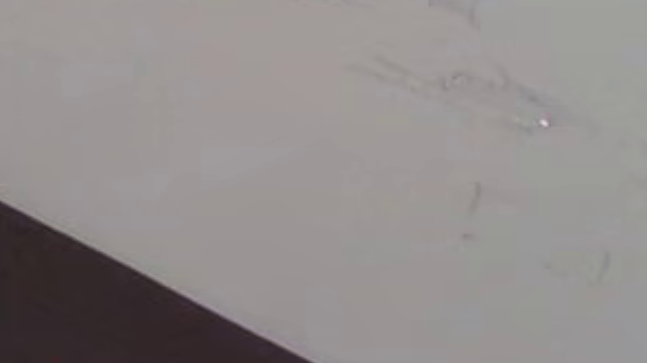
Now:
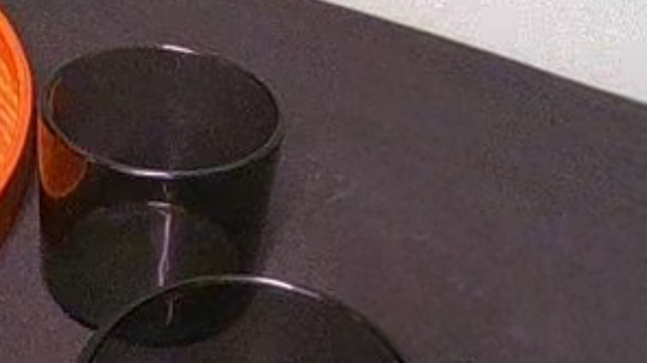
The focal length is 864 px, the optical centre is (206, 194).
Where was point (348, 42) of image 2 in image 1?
[44, 269]
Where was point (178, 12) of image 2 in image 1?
out of view
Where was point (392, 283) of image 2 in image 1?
out of view
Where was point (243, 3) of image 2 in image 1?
out of view
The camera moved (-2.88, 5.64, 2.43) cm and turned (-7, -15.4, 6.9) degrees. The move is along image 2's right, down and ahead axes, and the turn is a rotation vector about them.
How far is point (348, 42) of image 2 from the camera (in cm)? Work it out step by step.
Same point in image 1: (44, 269)
Lens distortion: small
Without the rotation = (44, 269) rotated by (7, 15.4, -6.9) degrees = (282, 167)
Shift in y = 167 - 42 = 125 px
Pixels from centre = 167 - 194 = -27 px
Depth = (focal length * move down - pixels from centre * move ahead) / shift = (864 * 5.64 - (-27) * 2.43) / 125 = (4872.96 - (-65.61)) / 125 = 4938.57 / 125 = 39.5 cm
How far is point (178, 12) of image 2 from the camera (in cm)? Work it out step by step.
Same point in image 1: out of view, so can't triangulate
Estimated depth: about 40.4 cm
